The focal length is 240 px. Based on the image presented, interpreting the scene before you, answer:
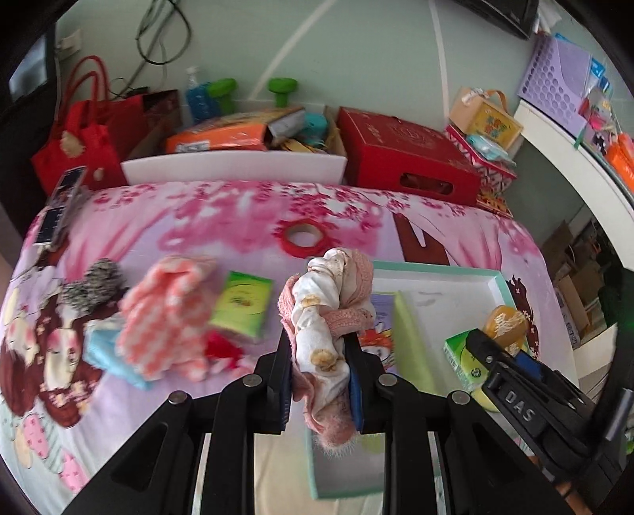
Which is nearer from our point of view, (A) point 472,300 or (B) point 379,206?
(A) point 472,300

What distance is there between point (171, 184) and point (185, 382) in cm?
31.0

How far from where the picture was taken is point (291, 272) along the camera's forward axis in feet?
0.901

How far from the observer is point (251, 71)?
0.437m

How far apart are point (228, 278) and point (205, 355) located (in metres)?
0.081

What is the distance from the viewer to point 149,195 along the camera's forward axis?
0.308 metres

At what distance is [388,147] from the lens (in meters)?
0.417

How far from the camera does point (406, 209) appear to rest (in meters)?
0.372

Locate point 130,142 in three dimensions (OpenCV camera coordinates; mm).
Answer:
(-355, -252, 315)

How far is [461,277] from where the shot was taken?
293 mm

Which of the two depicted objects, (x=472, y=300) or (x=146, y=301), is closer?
(x=146, y=301)

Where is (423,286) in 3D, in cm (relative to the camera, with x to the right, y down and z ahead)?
(13.6, 1.7, 28.7)

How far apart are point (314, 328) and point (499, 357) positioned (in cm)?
13.0

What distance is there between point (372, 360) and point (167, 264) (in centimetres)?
18.2

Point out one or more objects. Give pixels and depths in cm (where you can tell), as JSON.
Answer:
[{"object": "red tape roll", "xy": [302, 237], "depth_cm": 30.5}, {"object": "blue mask", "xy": [103, 352]}, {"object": "phone", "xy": [58, 202]}, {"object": "teal-rimmed white tray", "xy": [443, 273], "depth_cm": 28.4}]

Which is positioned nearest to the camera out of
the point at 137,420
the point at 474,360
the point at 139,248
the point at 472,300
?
the point at 137,420

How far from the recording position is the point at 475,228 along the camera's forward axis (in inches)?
14.93

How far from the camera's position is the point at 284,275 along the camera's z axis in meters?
0.271
